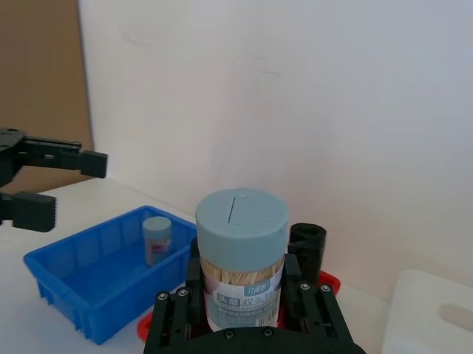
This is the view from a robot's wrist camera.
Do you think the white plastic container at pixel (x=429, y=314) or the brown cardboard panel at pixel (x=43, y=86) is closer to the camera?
The white plastic container

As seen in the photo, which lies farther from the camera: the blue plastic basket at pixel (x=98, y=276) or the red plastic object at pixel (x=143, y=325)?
The blue plastic basket

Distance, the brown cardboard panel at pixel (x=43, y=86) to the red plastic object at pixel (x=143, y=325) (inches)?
26.4 in

